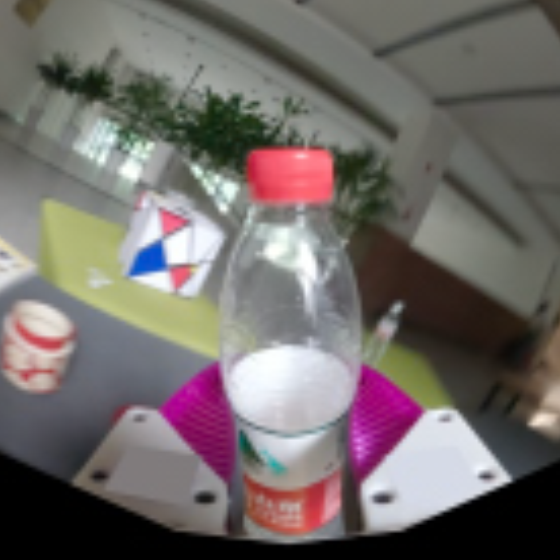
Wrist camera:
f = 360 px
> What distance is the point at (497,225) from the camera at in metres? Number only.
7.48
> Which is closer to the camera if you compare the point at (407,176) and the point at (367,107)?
point at (407,176)
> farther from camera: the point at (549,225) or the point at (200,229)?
point at (549,225)
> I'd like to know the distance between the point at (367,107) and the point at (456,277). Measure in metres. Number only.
3.25
